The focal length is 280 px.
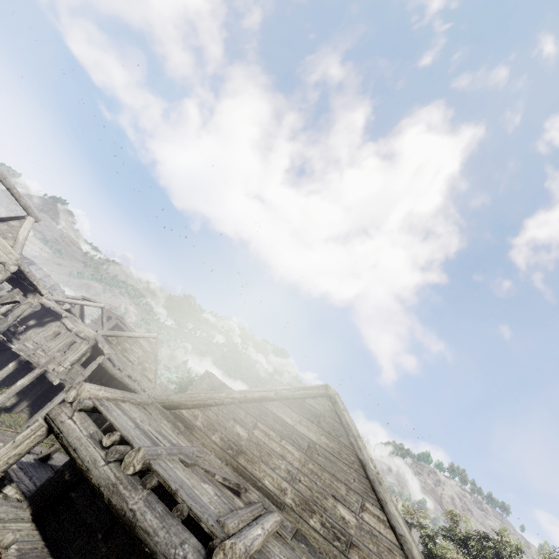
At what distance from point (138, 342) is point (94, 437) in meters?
19.7

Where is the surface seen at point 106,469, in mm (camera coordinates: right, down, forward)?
(-3051, 3343, 4918)

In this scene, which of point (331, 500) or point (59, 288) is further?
point (59, 288)

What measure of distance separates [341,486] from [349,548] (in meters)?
1.01

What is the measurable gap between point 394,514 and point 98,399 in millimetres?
6823

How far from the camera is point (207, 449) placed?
7078mm

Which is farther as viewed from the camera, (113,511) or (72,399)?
(72,399)

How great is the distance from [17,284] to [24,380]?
5.80 meters

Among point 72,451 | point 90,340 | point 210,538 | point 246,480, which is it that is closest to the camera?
point 210,538

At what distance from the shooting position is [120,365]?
19984mm

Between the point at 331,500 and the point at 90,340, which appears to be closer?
the point at 331,500

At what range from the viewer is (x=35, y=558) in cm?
537

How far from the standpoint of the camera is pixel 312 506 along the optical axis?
616cm

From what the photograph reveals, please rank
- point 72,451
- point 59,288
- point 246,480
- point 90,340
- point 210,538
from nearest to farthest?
point 210,538, point 72,451, point 246,480, point 90,340, point 59,288

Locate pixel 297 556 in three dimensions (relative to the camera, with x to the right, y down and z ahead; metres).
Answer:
(0.34, 5.20, 5.24)

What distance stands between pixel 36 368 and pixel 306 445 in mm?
18158

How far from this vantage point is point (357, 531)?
5.78 m

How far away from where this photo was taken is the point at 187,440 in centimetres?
711

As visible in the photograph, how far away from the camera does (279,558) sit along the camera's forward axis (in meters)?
4.70

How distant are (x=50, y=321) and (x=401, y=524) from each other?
26498 millimetres

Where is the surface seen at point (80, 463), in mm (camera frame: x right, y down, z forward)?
(-3588, 3320, 5047)

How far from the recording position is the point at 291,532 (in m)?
5.66

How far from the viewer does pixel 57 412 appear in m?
5.69
